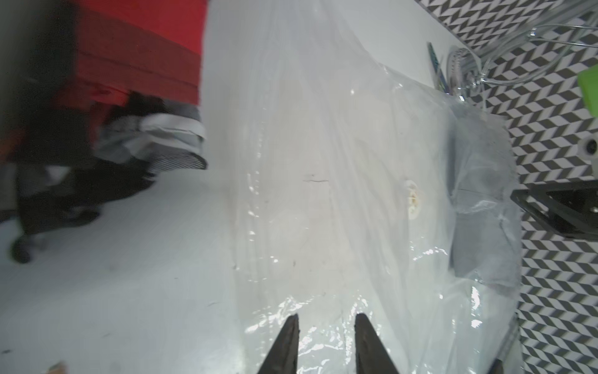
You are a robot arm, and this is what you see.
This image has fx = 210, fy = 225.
How much more depth does the spot at pixel 490,25 have than the spot at pixel 279,16 (centimetres)?
29.8
What distance separates the spot at pixel 455,199 from the spot at pixel 88,159 (centimetres)?
49.4
What's the camera's distance to the spot at pixel 455,199 (centimetres)?
40.3
Along the viewing direction, how far away is the spot at pixel 238,34 (centimetres)?
18.1
For this image, determine the depth of the spot at pixel 88,159. In centimetres, please.
8.4
depth check: the spot at pixel 370,67 vs the spot at pixel 245,212, which is farther
spot at pixel 370,67
Q: distance between the spot at pixel 245,212 and the spot at pixel 370,67 (centimetres)?
25.0
